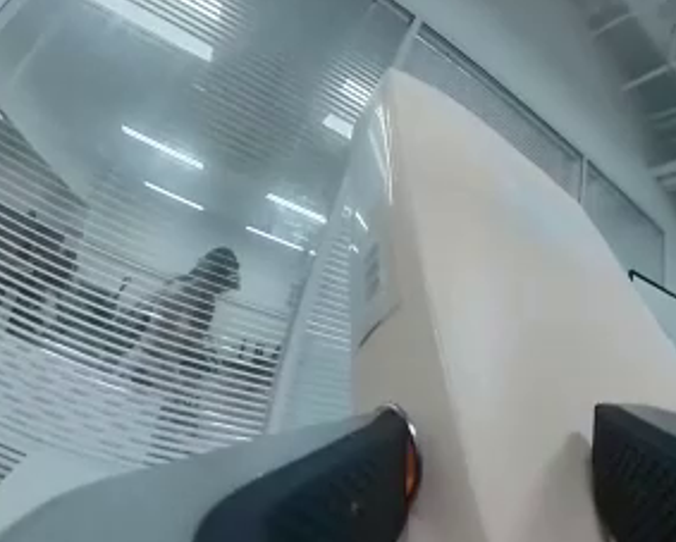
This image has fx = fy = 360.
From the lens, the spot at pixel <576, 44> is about 154.1 centimetres away.
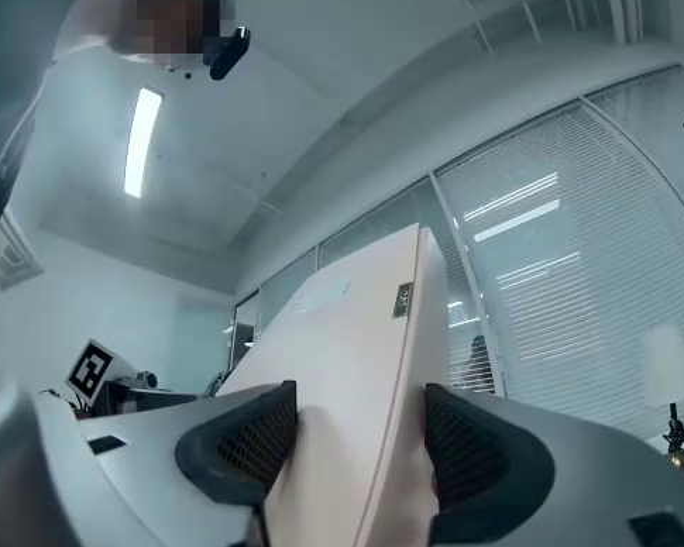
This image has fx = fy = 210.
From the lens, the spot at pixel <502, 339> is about 69.6 centimetres away.
